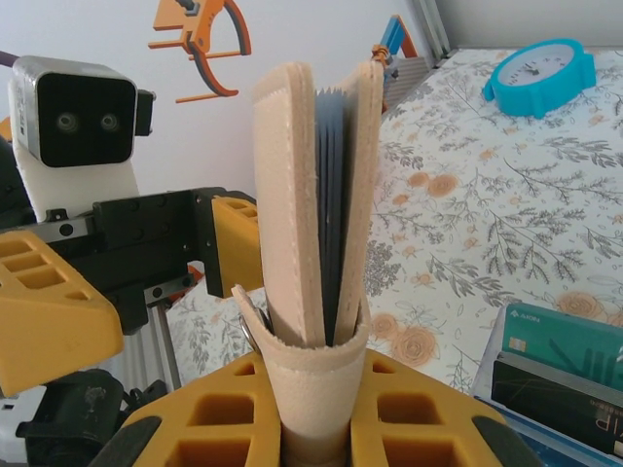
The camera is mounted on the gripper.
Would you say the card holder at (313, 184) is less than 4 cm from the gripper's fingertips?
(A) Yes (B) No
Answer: B
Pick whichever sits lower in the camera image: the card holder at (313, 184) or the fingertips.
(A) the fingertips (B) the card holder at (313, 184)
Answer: A
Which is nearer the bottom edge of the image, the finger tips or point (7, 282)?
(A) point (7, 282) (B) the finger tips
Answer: B
